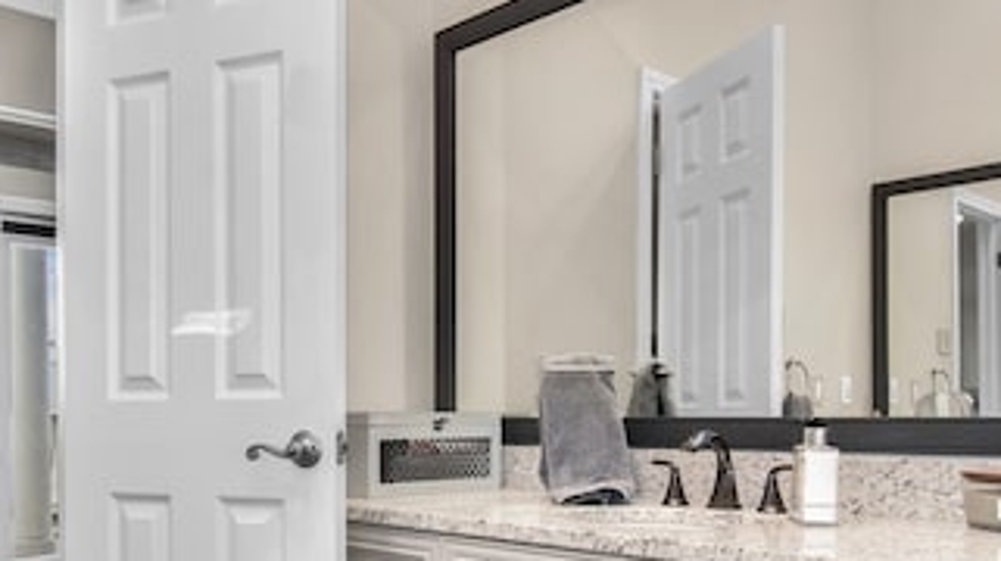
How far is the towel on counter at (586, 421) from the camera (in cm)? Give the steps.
Endpoints: (583, 356), (589, 504)
Actual span ≈ 33.3 cm
Span in pixels = √((589 - 583)² + (504 - 356)²) = 148 px
Focal length ≈ 980 px
Depth = focal length × actual span / span in pixels = 980 × 33.3 / 148 = 220.5 cm
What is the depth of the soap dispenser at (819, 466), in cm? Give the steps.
Endpoints: (818, 420), (814, 525)
Actual span ≈ 19.1 cm
Span in pixels = √((818 - 814)² + (525 - 420)²) = 105 px
Depth = focal length × actual span / span in pixels = 980 × 19.1 / 105 = 178.3 cm
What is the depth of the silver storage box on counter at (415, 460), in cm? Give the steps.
Endpoints: (347, 456), (501, 451)
Actual span ≈ 36.9 cm
Span in pixels = √((501 - 347)² + (456 - 451)²) = 154 px
Depth = focal length × actual span / span in pixels = 980 × 36.9 / 154 = 234.8 cm
